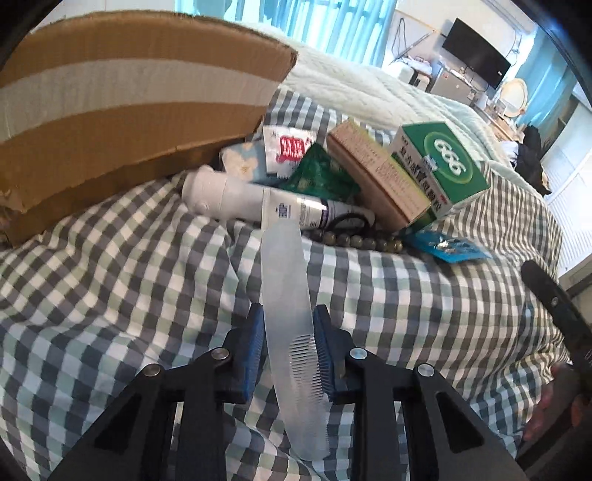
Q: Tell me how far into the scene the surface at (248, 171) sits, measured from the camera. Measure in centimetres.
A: 21.4
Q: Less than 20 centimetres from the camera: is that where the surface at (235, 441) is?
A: yes
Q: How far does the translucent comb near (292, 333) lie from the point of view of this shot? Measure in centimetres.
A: 11.6
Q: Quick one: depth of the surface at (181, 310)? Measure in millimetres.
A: 134
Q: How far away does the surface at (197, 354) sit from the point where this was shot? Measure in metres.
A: 0.127
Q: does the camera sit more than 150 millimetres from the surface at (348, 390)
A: no
